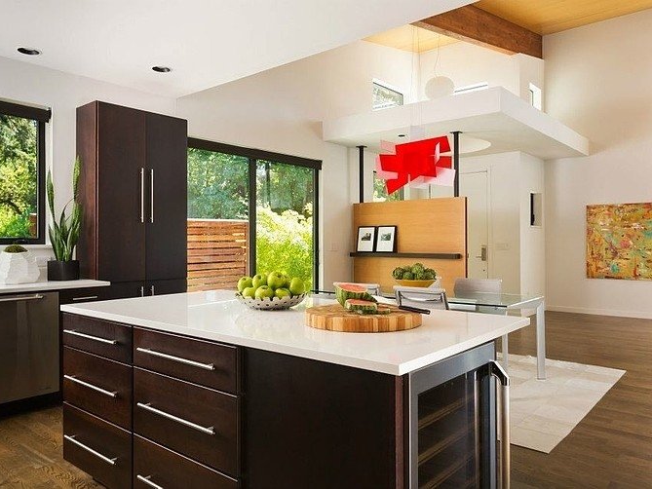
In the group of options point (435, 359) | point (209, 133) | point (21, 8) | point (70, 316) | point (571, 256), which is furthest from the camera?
point (571, 256)

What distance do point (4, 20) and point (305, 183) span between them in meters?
4.20

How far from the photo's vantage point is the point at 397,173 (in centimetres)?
486

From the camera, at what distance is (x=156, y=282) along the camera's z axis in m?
4.70

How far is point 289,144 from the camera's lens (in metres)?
6.85

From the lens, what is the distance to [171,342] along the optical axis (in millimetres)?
2026

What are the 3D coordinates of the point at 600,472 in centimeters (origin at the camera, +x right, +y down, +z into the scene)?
(141, 117, 270)

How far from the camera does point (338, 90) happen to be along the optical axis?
7.65 metres

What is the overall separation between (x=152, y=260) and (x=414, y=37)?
5931mm

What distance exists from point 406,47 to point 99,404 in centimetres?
797

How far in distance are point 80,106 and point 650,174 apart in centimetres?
785

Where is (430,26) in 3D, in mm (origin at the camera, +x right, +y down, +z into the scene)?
(1261, -2633, 6390)

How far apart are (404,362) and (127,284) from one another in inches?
141

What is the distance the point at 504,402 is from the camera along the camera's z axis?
5.67ft

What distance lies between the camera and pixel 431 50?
9091 millimetres

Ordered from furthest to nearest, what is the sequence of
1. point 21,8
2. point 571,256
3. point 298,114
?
point 571,256 → point 298,114 → point 21,8

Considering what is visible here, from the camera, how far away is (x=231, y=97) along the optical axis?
20.1 feet

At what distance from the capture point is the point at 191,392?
6.38 ft

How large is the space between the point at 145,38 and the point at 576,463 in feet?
12.8

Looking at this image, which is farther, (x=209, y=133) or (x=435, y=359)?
(x=209, y=133)

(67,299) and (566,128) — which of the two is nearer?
(67,299)

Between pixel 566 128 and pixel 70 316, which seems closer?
pixel 70 316

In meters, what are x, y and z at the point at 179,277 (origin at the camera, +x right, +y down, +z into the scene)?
(-1.35, 0.30, 4.90)
